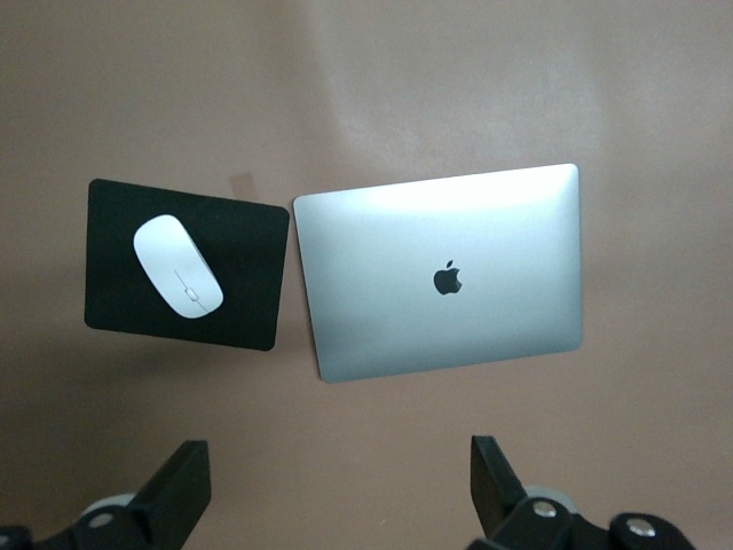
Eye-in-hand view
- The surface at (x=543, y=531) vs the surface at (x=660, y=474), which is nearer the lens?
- The surface at (x=543, y=531) is closest.
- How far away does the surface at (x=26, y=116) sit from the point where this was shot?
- Maybe 0.436 m.
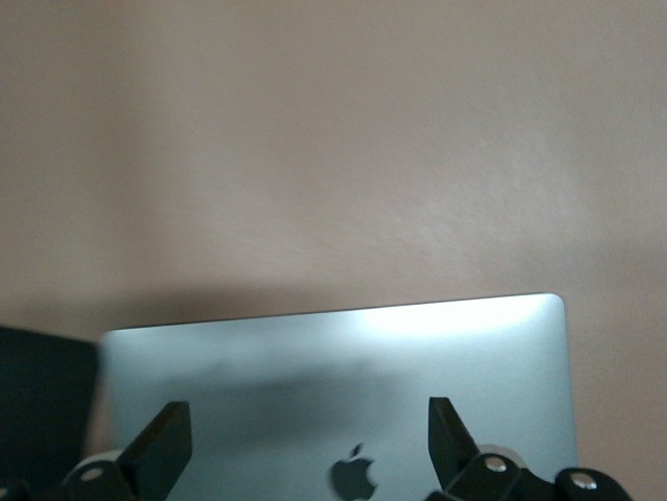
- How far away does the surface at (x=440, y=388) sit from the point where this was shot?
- Maybe 0.267 m.
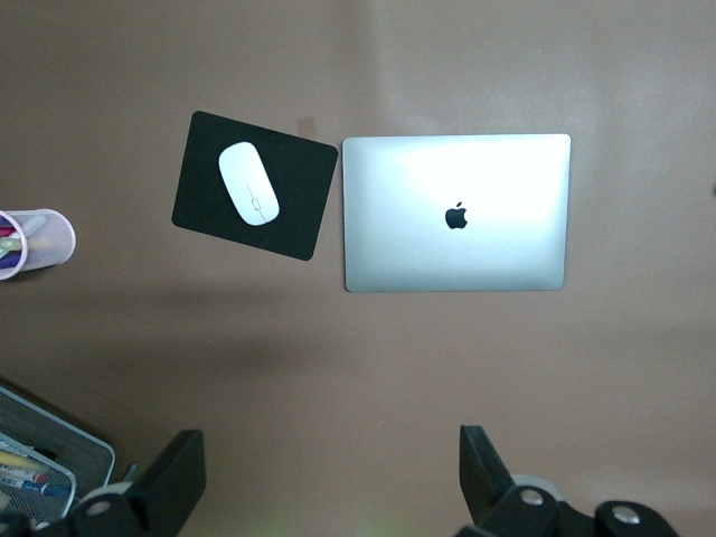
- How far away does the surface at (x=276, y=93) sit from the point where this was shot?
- Maybe 0.581 m.
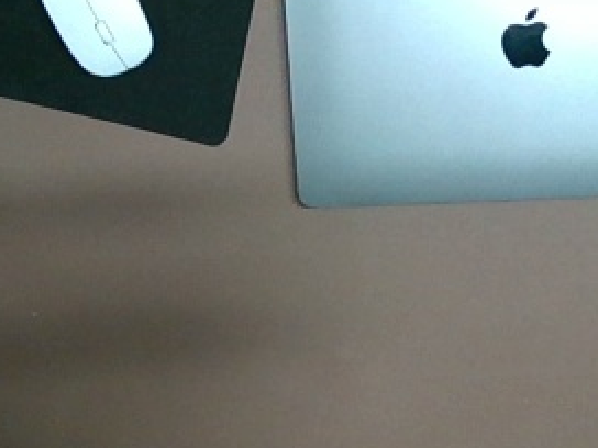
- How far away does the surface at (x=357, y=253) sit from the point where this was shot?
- Maybe 0.594 m.
